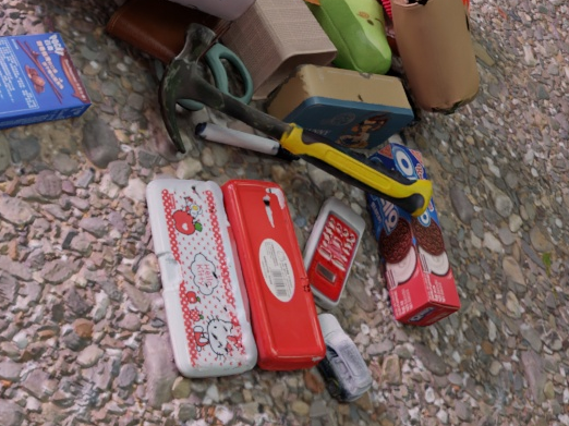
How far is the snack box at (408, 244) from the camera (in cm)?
114.5
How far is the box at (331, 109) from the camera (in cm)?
116.1
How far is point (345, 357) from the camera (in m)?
0.977
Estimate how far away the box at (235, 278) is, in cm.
96.5
